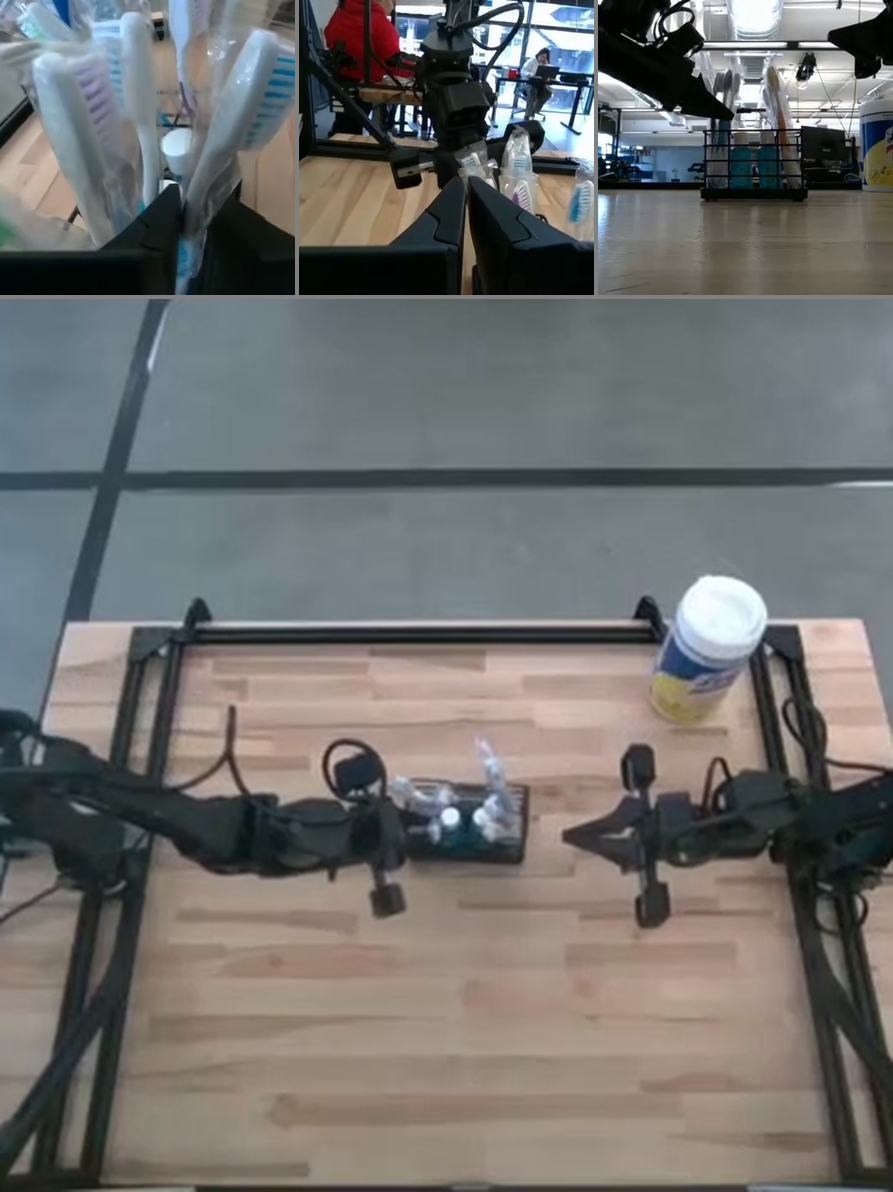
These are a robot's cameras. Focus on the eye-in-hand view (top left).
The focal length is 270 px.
What's the depth of the wrapped toothbrush at (232, 140) in this frame in millimetres? No need to be exact. 83
How far do I shift left or right to line up with the wrapped toothbrush at (232, 140) in millimetres? No need to be exact. 10 right
In the end effector frame, what up/down move lines me up with the wrapped toothbrush at (232, 140) in millimetres? No need to be exact. 30 up
